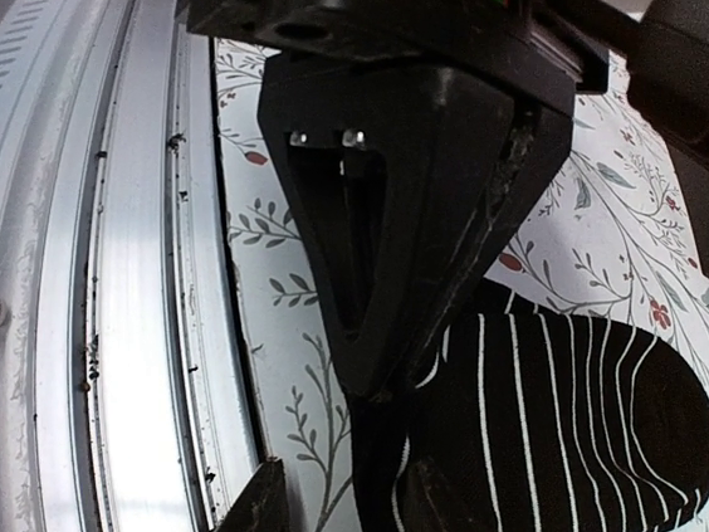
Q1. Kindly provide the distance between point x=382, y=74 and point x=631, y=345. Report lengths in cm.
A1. 14.2 centimetres

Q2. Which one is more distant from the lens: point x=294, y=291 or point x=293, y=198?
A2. point x=294, y=291

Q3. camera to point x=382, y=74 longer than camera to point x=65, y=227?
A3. no

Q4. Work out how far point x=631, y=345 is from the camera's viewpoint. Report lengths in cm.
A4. 14.2 centimetres

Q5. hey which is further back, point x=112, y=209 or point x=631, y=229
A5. point x=631, y=229

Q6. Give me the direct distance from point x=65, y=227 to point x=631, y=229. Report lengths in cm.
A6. 25.5 centimetres

